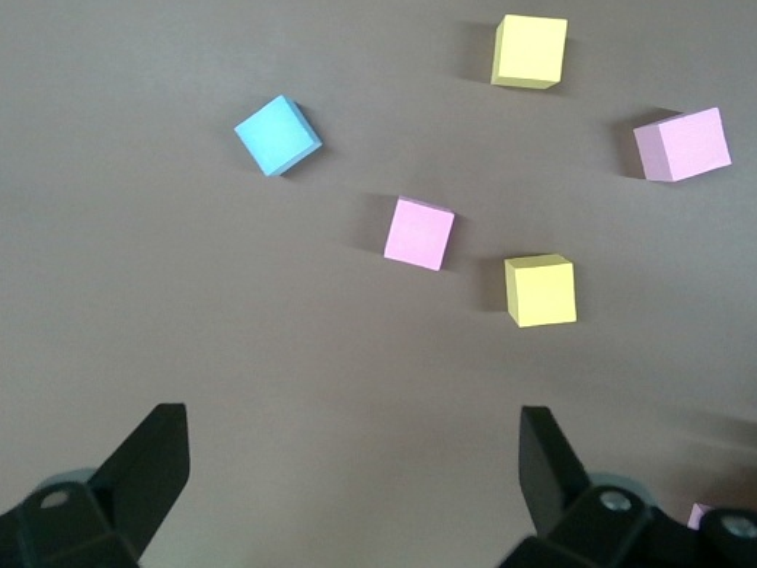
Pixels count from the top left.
**Question:** If you use the light blue block at pixel (278, 137) as a reference, is the pink block at pixel (421, 226) on the left or the right in the photo?
1: left
2: right
**Answer:** 2

**Question:** Which horizontal direction in the frame leads the pink matte foam cube at pixel (683, 146) to the yellow block at pixel (527, 42)?
1: left
2: right
**Answer:** 1

**Question:** To reach the yellow block at pixel (527, 42) in this image, which way should the pink block at pixel (421, 226) go vertically?
1: down
2: up
**Answer:** 2

**Question:** Is the yellow block at pixel (527, 42) too wide for the fingers, given they open to 12 cm?
1: No
2: Yes
**Answer:** 1

